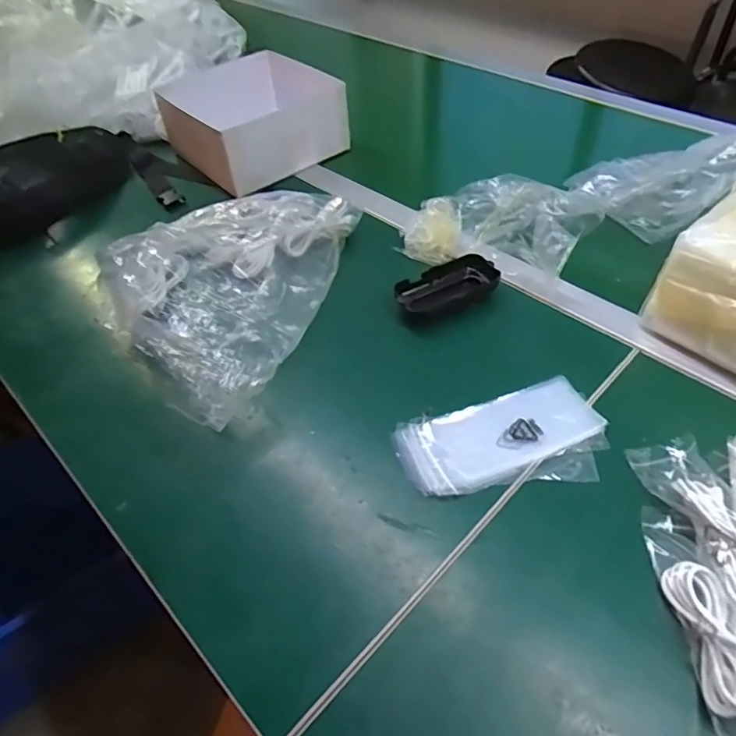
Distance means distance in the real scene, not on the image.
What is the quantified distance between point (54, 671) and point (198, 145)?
1018 mm

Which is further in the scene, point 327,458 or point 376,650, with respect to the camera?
point 327,458

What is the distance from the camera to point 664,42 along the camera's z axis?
6.645ft

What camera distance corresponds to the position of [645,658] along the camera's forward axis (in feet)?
1.17

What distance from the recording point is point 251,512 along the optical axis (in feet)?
1.47

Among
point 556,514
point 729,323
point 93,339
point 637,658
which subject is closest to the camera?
point 637,658

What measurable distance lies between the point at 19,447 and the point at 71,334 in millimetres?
692

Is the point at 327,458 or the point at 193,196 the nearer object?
the point at 327,458

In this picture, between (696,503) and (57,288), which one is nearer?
(696,503)

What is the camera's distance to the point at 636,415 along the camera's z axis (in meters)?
0.48

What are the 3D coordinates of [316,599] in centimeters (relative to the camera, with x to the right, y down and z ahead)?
(-3.7, 16.6, 39.3)

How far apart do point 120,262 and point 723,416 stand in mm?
544

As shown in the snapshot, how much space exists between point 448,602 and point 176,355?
0.925ft

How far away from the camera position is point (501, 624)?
1.239 ft

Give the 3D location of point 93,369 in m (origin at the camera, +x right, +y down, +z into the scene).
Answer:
(-0.289, 0.001, 0.577)

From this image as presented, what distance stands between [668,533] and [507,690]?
0.16m

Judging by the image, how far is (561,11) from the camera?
2.04 meters

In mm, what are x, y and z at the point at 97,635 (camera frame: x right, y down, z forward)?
(-538, 530, 1090)

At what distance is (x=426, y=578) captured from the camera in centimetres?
40.1

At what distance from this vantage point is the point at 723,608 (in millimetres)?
358

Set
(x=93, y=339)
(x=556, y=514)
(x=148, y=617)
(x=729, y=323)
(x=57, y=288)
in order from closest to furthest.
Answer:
(x=556, y=514), (x=729, y=323), (x=93, y=339), (x=57, y=288), (x=148, y=617)

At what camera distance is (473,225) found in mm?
649

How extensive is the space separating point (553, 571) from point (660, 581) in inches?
2.79
